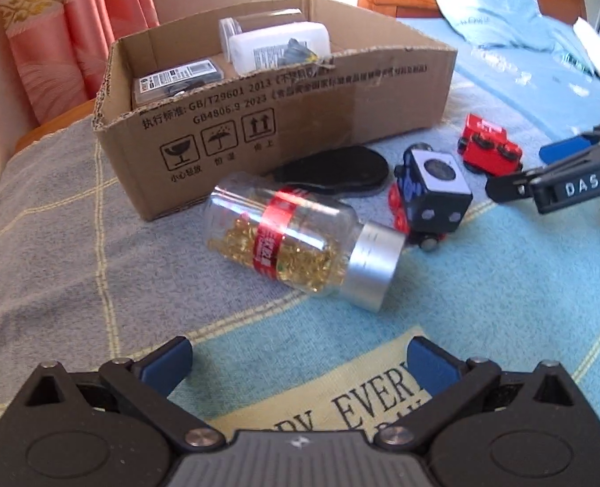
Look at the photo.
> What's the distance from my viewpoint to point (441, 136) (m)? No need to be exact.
Roughly 0.26 metres.
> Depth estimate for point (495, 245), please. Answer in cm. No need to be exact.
About 18 centimetres from the camera.
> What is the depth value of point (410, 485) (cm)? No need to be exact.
4 centimetres, roughly.
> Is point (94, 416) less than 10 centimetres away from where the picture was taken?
Yes
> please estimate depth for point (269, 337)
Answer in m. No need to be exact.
Somewhere near 0.15 metres.
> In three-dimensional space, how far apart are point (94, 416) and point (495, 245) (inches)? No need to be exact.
About 9 inches.
